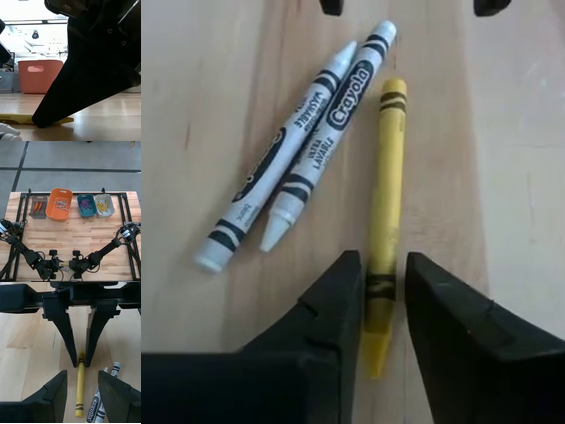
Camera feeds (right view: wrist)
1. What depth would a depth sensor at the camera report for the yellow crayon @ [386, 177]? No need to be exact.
I'd say 5 in.
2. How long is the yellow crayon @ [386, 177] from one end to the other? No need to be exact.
I make the yellow crayon @ [386, 177] about 4 in.
